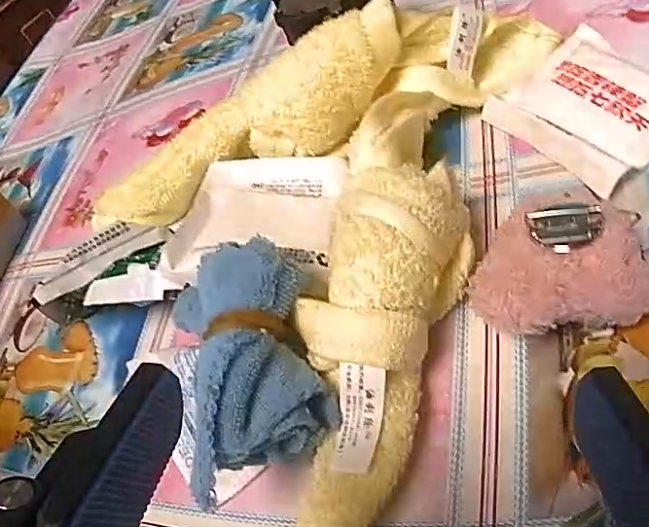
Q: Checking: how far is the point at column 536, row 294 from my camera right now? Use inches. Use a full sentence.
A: From the lens, the point at column 536, row 294 is about 6.6 inches away.
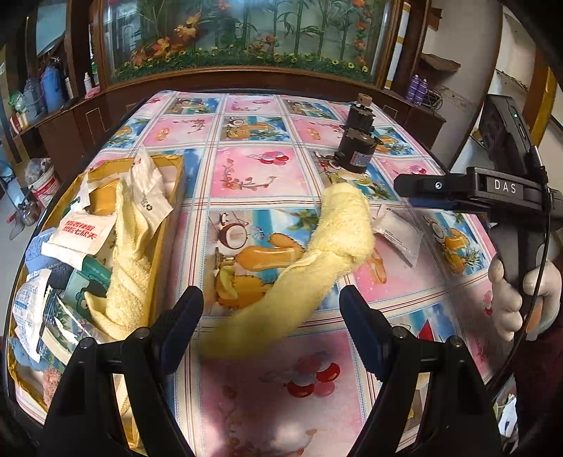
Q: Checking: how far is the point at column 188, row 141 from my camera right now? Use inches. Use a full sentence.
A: From the lens, the point at column 188, row 141 is about 13.5 inches away.
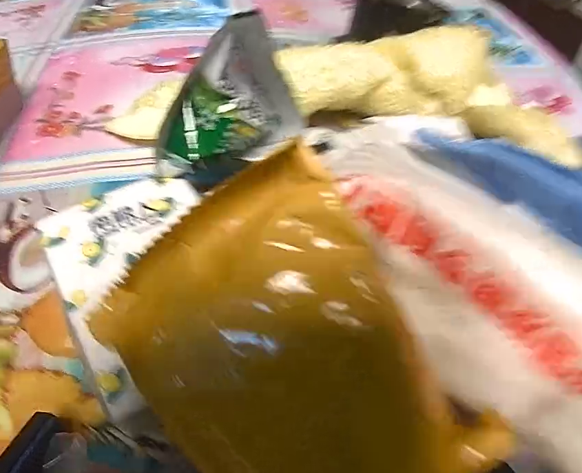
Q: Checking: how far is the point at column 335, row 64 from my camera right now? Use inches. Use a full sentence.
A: From the lens, the point at column 335, row 64 is about 7.2 inches away.
